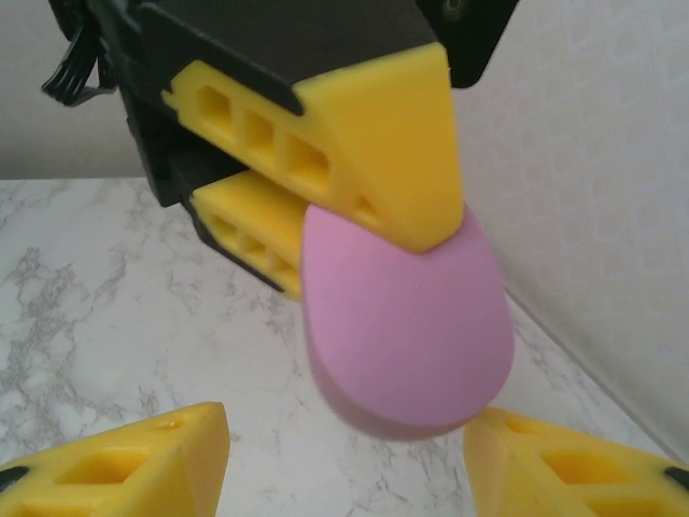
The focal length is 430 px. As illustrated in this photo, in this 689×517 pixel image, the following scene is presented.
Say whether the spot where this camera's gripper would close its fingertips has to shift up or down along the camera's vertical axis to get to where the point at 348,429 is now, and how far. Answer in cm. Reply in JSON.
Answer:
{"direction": "down", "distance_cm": 12.2}

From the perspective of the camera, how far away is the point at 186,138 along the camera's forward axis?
0.124 m

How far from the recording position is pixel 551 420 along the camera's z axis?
46.0 centimetres

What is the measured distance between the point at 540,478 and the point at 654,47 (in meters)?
0.552

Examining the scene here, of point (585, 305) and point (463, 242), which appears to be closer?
point (463, 242)

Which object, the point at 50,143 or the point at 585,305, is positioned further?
the point at 50,143

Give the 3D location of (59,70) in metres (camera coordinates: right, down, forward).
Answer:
(-0.081, -0.054, 0.120)

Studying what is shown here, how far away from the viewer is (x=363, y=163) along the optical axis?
7.5cm

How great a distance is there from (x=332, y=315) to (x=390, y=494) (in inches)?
13.55

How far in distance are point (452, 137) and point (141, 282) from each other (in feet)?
1.590

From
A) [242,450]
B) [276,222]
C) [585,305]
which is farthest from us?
[585,305]

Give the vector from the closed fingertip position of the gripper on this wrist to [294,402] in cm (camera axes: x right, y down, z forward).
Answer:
(-4.9, 10.0, 31.7)

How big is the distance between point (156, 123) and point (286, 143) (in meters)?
0.055

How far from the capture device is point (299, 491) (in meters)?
0.347

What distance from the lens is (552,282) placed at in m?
0.593

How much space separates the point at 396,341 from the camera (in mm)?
76

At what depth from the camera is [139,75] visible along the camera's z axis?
0.317 feet

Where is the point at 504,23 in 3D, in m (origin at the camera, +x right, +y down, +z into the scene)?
(0.054, -0.081, 0.142)

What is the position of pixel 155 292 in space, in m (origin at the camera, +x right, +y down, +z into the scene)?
(-0.216, 0.035, 0.483)

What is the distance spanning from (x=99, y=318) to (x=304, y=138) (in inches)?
17.51

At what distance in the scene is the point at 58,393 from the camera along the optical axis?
367mm

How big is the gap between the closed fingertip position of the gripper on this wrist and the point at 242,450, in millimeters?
310

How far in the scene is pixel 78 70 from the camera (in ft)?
0.396

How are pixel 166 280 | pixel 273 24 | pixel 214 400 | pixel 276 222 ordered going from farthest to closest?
1. pixel 166 280
2. pixel 214 400
3. pixel 276 222
4. pixel 273 24

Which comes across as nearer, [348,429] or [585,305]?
[348,429]

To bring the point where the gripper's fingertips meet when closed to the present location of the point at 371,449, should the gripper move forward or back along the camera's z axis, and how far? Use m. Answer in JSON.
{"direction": "forward", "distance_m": 0.297}

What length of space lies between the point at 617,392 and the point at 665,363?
0.073 metres
